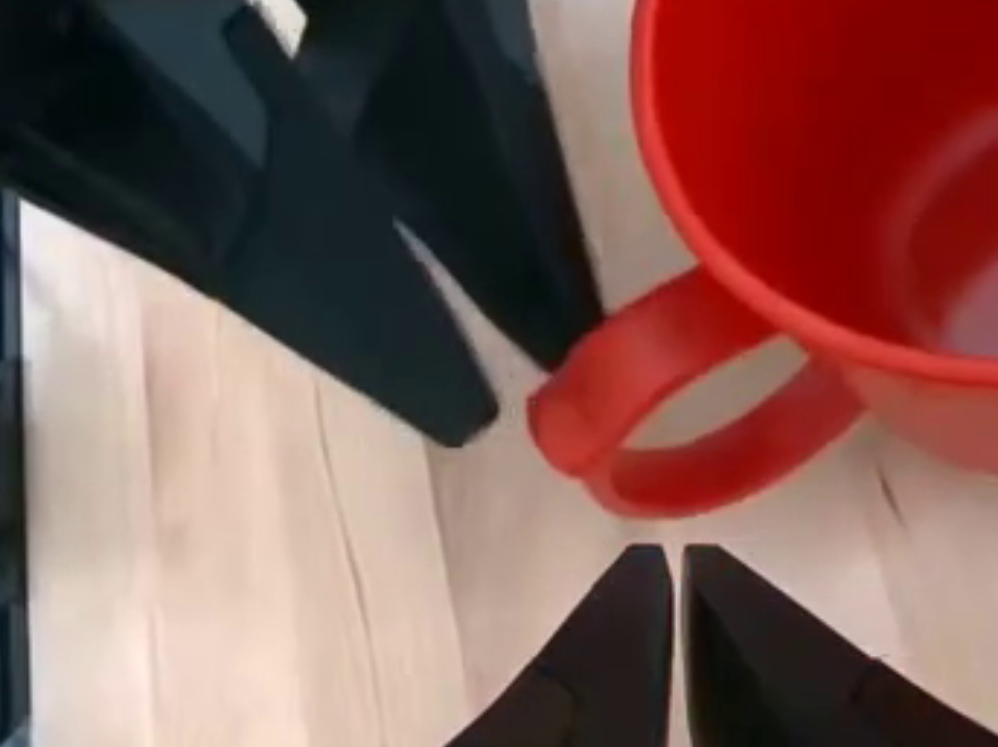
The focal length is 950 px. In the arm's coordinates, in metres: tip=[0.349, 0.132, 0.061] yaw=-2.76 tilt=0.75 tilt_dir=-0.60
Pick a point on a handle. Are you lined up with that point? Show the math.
Handle: at (682, 329)
Where the gripper would land if it went straight down: (840, 607)
Offset right in the picture ≈ 0.002 m
Offset up in the picture ≈ 0.029 m
Picture right, in the arm's axes = (cos(yaw), sin(yaw)) = (cos(-2.76), sin(-2.76)) = (-0.928, -0.372)
Picture up, in the arm's axes = (-sin(yaw), cos(yaw)) = (0.372, -0.928)
Move = offset right × picture right + offset up × picture up = 0.002 × (-0.928, -0.372) + 0.029 × (0.372, -0.928) = (0.009, -0.028) m
Goal = tip + move = (0.349, 0.132) + (0.009, -0.028) = (0.358, 0.104) m
Distance to move = √(0.009² + (-0.028)²) = 0.029 m
Lined up (within 0.02 m)? 0.029 ≥ 0.02, so no
